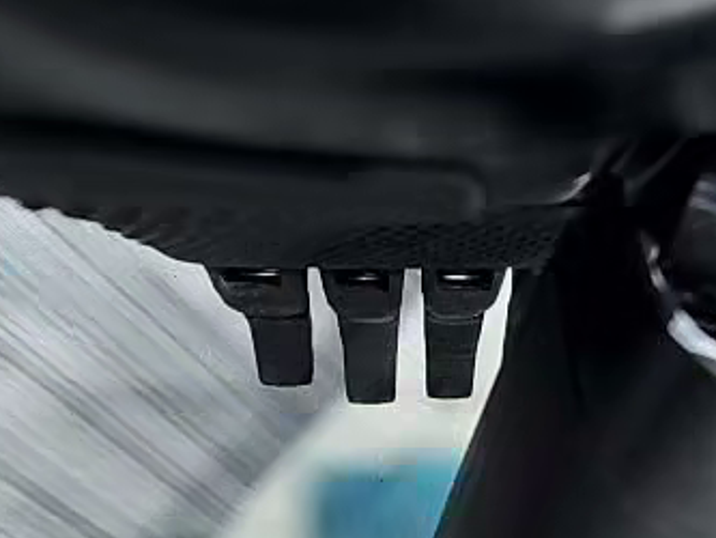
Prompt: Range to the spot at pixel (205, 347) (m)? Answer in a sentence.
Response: The range from the camera to the spot at pixel (205, 347) is 0.643 meters.

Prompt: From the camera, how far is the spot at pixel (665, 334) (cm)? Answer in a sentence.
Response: From the viewpoint of this photo, the spot at pixel (665, 334) is 4.9 centimeters away.

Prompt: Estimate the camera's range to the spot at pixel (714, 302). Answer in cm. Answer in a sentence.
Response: In camera coordinates, the spot at pixel (714, 302) has a depth of 5.8 centimeters.

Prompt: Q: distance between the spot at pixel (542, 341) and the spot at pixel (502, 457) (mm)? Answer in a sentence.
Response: From the spot at pixel (542, 341) to the spot at pixel (502, 457) it is 13 millimeters.

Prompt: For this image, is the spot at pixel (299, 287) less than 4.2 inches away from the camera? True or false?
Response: false

